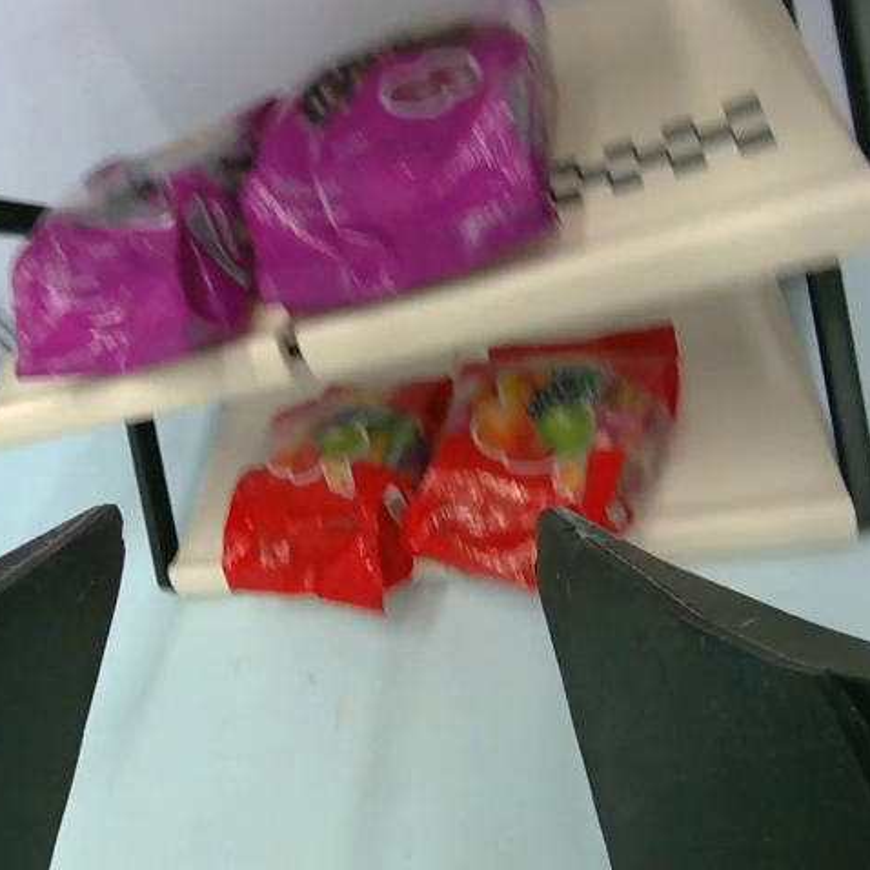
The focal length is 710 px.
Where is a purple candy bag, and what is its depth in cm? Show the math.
Position in the image: (403, 170)
Edges: (248, 219), (550, 112)
Size in pixels = sqrt((550 - 248)**2 + (219 - 112)**2) = 320 px
Real size ~ 12.8 cm
Distance from the camera = focal length * real size / size in pixels = 710 * 12.8 / 320 = 28.4 cm
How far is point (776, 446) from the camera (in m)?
0.412
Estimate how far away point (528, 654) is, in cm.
43.0
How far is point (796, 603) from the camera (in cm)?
38.0
